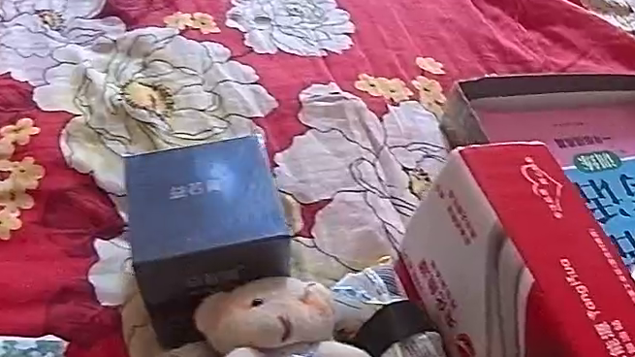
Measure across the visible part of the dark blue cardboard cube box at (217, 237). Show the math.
Actual span ≈ 7.3 cm
Opposite edges: (131, 257), (286, 222)
Apparent span = √((286 - 131)² + (257 - 222)²) = 159 px
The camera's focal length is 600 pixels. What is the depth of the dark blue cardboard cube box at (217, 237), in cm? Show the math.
Depth = focal length × actual span / apparent span = 600 × 7.3 / 159 = 27.5 cm
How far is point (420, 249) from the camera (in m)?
0.325
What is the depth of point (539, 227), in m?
0.278
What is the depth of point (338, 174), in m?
0.373
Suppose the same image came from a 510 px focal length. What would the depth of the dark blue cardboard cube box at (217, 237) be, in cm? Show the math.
Depth = focal length × actual span / apparent span = 510 × 7.3 / 159 = 23.4 cm
